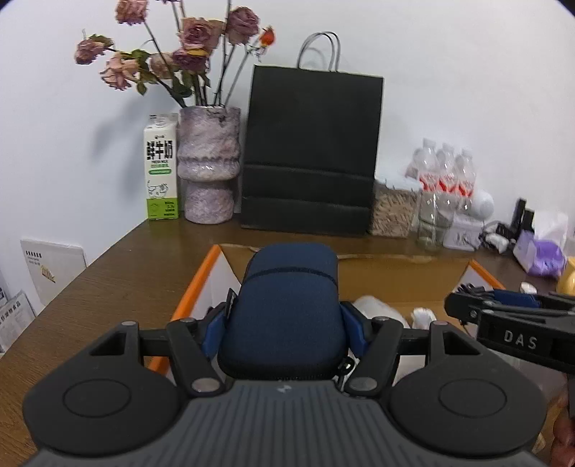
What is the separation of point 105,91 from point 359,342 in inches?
31.39

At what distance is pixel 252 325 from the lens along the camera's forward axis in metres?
0.11

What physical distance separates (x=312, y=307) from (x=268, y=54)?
0.58 metres

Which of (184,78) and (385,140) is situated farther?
(385,140)

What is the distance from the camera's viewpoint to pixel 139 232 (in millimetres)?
480

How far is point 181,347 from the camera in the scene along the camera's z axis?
0.08 m

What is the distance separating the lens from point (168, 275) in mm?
357

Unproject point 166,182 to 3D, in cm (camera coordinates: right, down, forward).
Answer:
(-25.2, -12.3, 52.5)

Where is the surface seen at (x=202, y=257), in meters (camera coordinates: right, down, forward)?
(-0.132, 0.027, 0.416)

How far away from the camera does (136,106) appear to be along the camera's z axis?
0.54 meters

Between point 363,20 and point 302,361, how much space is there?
2.237ft

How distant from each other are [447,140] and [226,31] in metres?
0.56

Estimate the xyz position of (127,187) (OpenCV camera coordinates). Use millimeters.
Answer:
(-426, -143, 625)

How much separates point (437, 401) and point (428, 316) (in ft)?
0.84

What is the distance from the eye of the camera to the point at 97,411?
3.9 centimetres

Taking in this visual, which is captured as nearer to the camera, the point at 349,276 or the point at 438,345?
the point at 438,345

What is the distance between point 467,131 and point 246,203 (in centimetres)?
59.0

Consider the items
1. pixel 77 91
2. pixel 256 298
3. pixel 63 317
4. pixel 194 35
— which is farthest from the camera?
pixel 77 91

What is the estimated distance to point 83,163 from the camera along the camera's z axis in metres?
0.60

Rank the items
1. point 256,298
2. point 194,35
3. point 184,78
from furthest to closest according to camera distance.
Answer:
point 184,78, point 194,35, point 256,298

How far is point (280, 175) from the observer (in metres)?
0.50

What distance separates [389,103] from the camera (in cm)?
53.1

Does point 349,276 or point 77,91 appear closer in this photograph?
point 349,276
